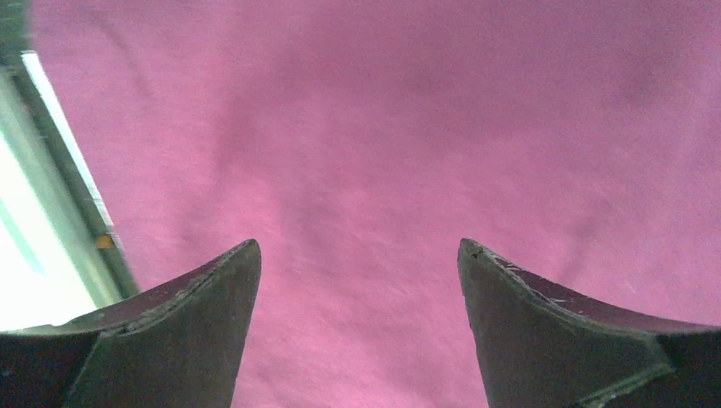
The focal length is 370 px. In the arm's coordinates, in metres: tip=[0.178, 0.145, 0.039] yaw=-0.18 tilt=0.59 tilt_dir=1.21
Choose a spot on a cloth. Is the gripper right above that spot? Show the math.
Cloth: at (356, 132)
Spot straight below the gripper: (351, 223)
Gap right in the image ≈ 0.002 m
Gap up in the image ≈ 0.043 m
Image right, in the arm's axes = (cos(yaw), sin(yaw)) = (cos(-0.18), sin(-0.18)) = (0.984, -0.179)
Image up, in the arm's axes = (-sin(yaw), cos(yaw)) = (0.179, 0.984)
Move = gap right · image right + gap up · image up = 0.002 · (0.984, -0.179) + 0.043 · (0.179, 0.984) = (0.010, 0.042) m
New position = tip + move = (0.178, 0.145) + (0.010, 0.042) = (0.188, 0.187) m
Length of the move = √(0.010² + 0.042²) = 0.043 m
Lined up (within 0.02 m)? 0.043 ≥ 0.02, so no
